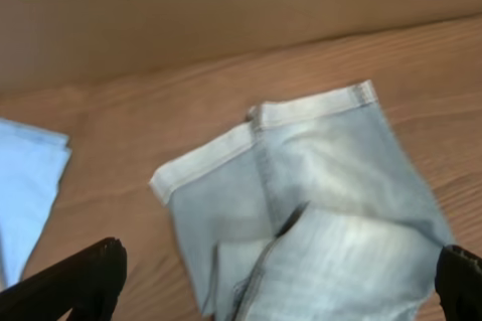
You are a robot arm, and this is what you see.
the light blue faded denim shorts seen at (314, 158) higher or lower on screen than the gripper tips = Higher.
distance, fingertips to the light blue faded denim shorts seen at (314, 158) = 365 mm.
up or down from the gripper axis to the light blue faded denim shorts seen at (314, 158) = Down.
